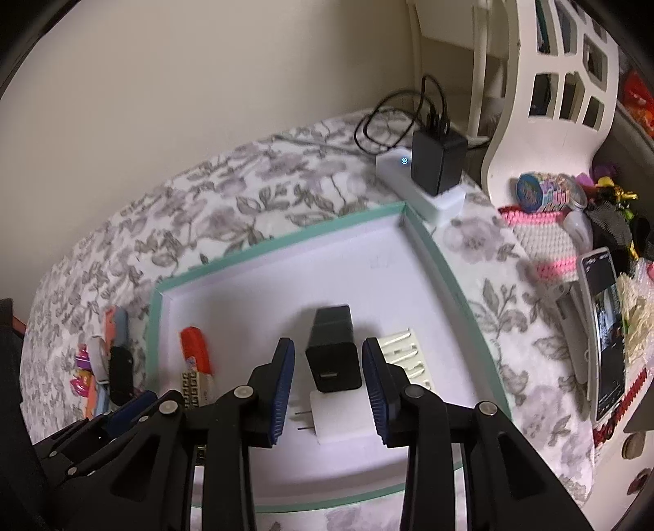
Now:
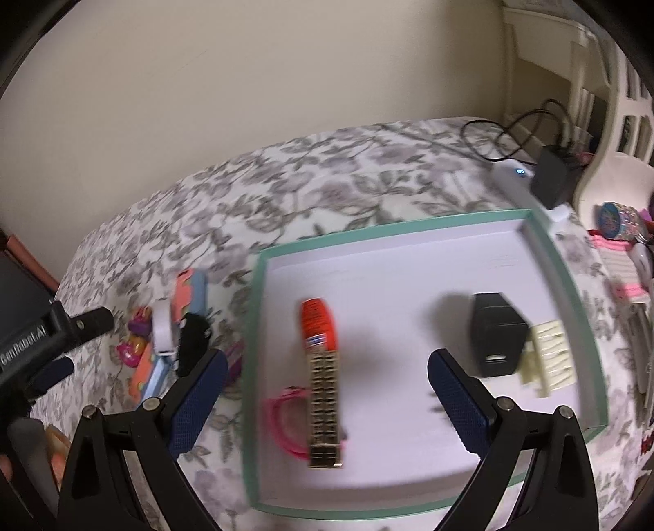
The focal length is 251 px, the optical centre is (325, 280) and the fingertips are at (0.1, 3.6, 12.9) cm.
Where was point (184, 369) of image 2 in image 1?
[114, 393]
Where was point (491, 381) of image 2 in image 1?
[337, 395]
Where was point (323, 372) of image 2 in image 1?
[189, 392]
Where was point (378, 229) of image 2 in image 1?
[246, 252]
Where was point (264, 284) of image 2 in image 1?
[159, 317]
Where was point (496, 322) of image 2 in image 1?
[319, 341]
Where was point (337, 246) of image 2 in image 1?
[212, 275]
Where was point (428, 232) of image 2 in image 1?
[295, 246]
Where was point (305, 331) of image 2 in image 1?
[182, 357]
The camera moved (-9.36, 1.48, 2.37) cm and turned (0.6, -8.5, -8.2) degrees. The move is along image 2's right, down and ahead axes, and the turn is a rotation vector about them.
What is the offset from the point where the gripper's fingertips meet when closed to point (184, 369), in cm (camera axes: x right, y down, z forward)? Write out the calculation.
Match in image 1: (114, 393)
Lens distortion: too large to triangulate
Estimated depth ≈ 19.3 cm
Right of the camera ≈ -12.9 cm
Down from the camera ≈ 8.1 cm
Offset = (right, down, depth) − fingertips = (-12.9, 8.1, 19.3) − (0.1, 3.6, 12.9) = (-13.0, 4.5, 6.4) cm
Between the fingers? no
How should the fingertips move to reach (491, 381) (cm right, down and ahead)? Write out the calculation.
Match in image 1: (337, 395)
Lens distortion: too large to triangulate
Estimated depth ≈ 14.4 cm
Right of the camera ≈ 12.1 cm
Down from the camera ≈ 7.4 cm
Offset = (right, down, depth) − fingertips = (12.1, 7.4, 14.4) − (0.1, 3.6, 12.9) = (12.0, 3.8, 1.5) cm
Between the fingers? no
